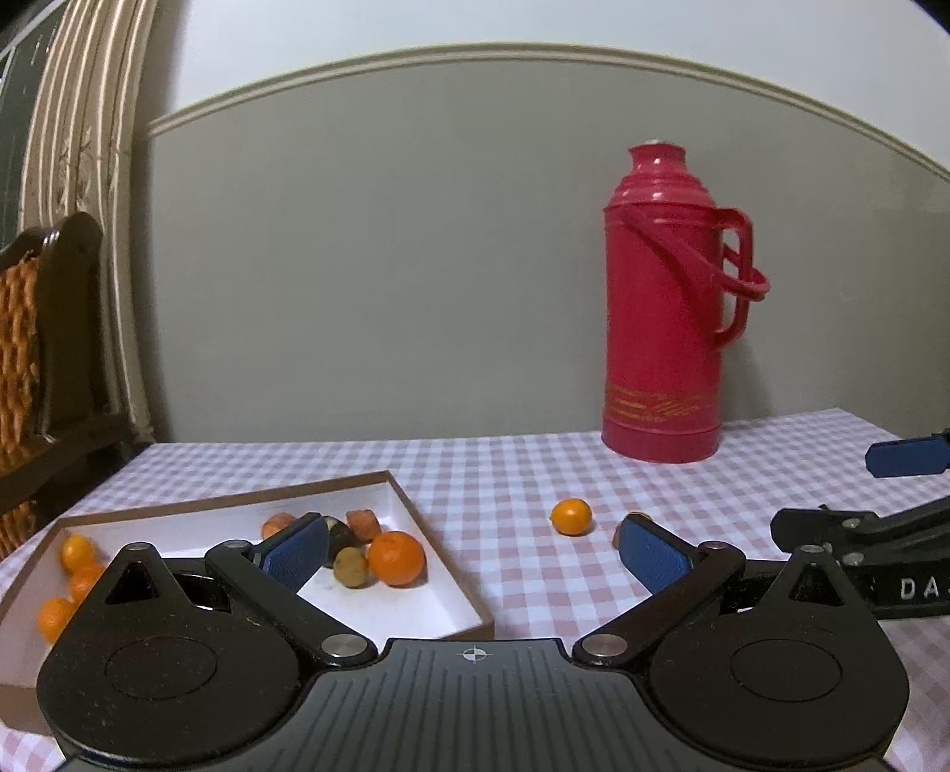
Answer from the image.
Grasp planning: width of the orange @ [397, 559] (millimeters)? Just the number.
40
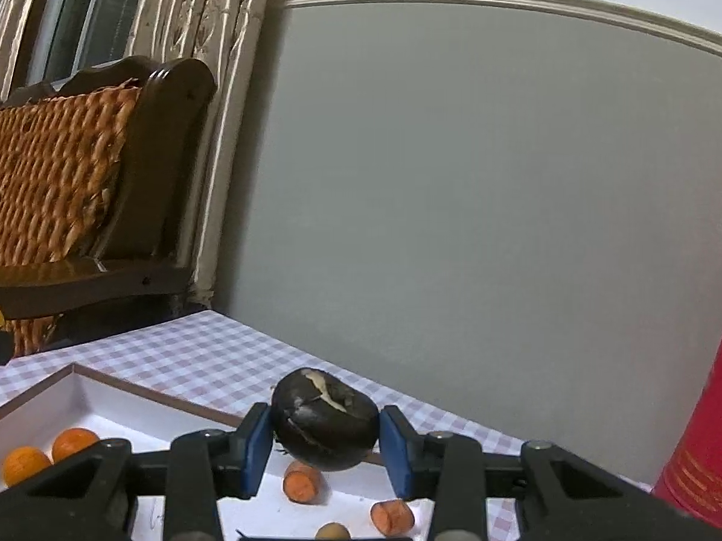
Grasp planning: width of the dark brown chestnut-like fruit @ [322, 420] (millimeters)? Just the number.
36
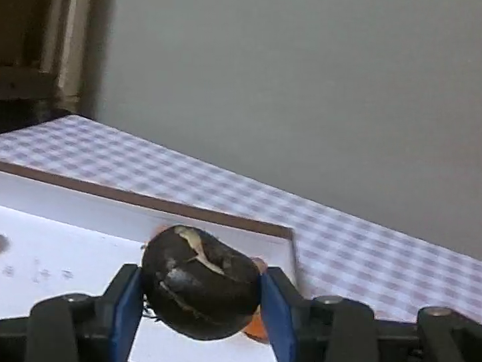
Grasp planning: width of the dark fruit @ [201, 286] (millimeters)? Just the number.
36
